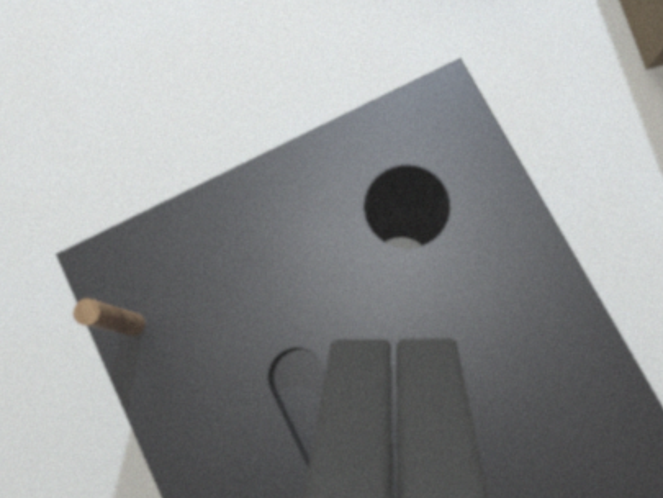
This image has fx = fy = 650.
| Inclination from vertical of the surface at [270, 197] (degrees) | 90 |
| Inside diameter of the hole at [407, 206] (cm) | 2.1 |
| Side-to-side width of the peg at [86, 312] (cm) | 0.5 |
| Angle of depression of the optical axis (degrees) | 77 |
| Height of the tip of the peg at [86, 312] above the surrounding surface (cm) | 2.4 |
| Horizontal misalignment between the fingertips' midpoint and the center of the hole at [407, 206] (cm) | 4.2 |
